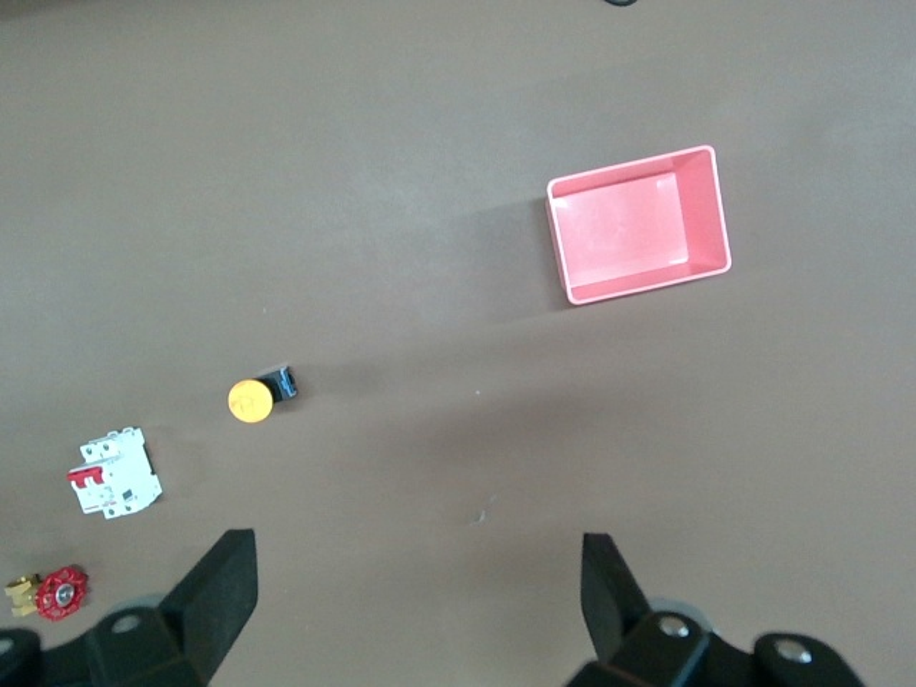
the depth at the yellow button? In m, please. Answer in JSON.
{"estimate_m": 0.493}
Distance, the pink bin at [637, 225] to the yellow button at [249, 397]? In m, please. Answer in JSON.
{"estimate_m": 0.399}
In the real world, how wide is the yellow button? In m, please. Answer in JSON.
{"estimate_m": 0.040}
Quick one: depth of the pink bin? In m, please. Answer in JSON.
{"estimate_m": 0.540}
